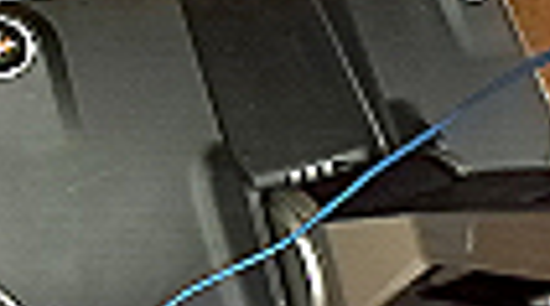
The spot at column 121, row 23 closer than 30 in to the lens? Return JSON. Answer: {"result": true}
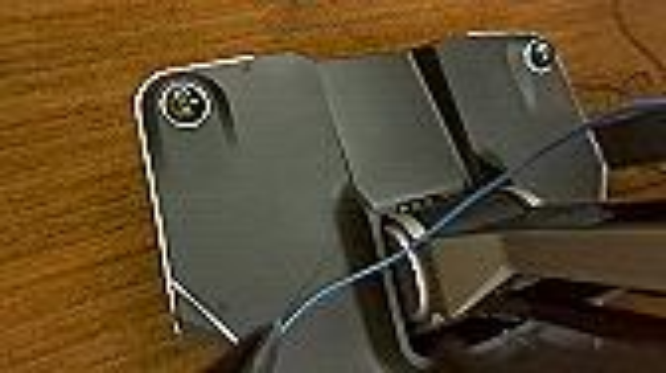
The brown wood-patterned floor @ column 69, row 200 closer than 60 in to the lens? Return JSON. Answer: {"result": true}
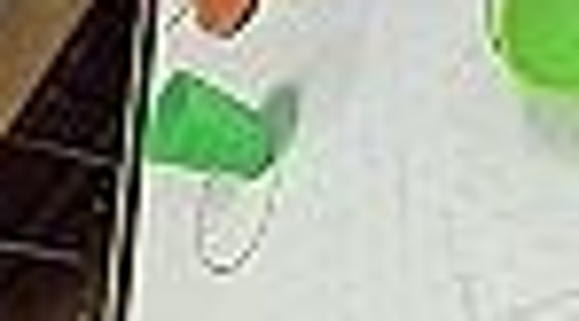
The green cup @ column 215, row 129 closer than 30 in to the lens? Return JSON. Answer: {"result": true}
